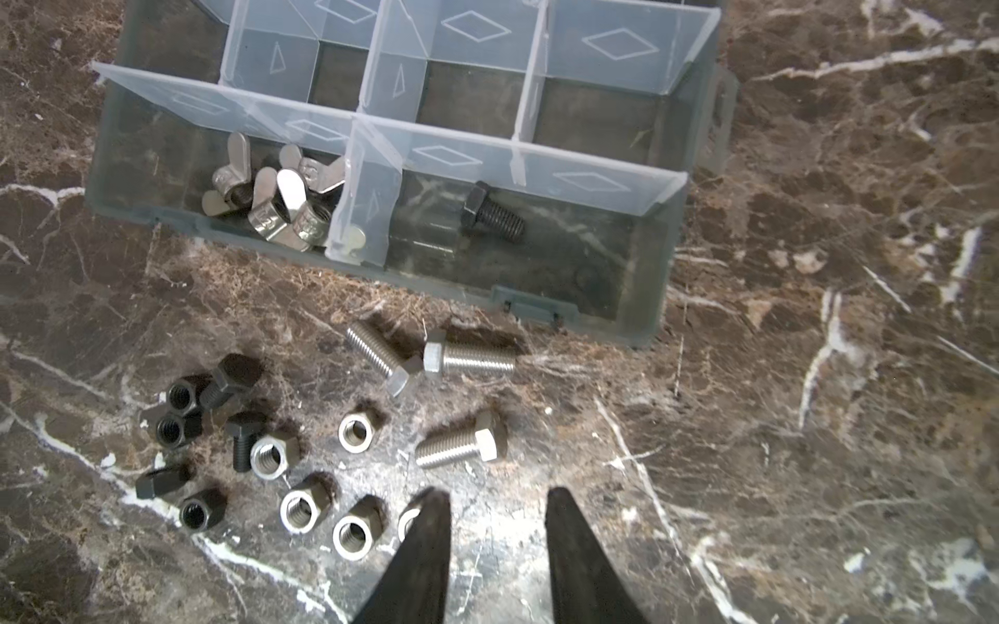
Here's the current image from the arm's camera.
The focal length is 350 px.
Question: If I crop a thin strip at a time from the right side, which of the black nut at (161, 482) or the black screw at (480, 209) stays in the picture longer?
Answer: the black nut

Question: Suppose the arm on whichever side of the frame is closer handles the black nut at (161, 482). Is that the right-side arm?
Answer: no

